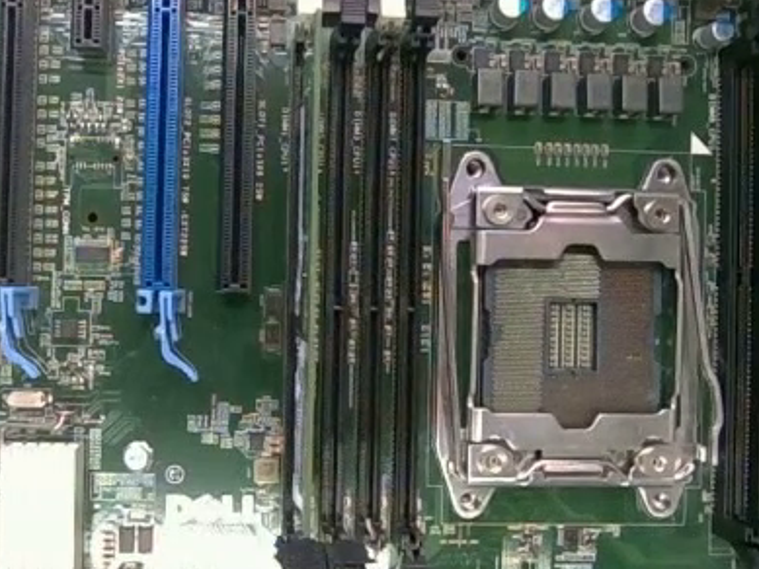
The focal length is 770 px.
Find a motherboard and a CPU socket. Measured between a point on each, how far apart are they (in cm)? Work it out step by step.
Motherboard: pixel (332, 172), depth ≈ 21.6 cm
CPU socket: pixel (570, 359), depth ≈ 21.7 cm
Gap across the image ≈ 8.6 cm
Depth gap = 21.7 − 21.6 = 0.1 cm
Straight-line distance = √(gap across the image² + depth gap²) = √(8.6² + 0.1²) = 8.6 cm
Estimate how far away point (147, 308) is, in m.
0.201
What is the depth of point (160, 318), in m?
0.204
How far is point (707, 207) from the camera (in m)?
0.223
